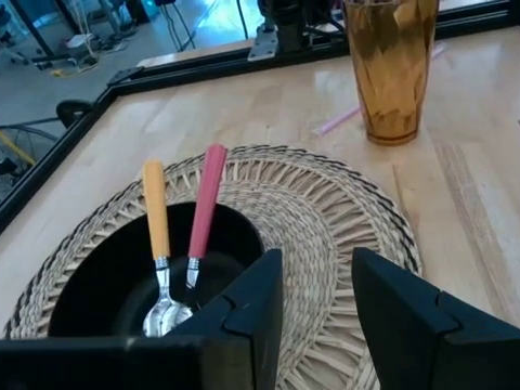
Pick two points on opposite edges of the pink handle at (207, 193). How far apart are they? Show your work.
True span: about 9.4 cm
Opposite edges: (195, 257), (218, 144)
Span in pixels = sqrt((218 - 195)^2 + (257 - 144)^2) = 115 px
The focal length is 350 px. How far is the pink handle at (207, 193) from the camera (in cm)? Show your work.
Depth = focal length * true span / span in pixels = 350 * 9.4 / 115 = 28.6 cm
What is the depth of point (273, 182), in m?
0.393
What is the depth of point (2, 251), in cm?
42.0
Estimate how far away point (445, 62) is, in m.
0.515
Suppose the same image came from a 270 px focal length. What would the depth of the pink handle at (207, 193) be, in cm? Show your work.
Depth = focal length * true span / span in pixels = 270 * 9.4 / 115 = 22.1 cm
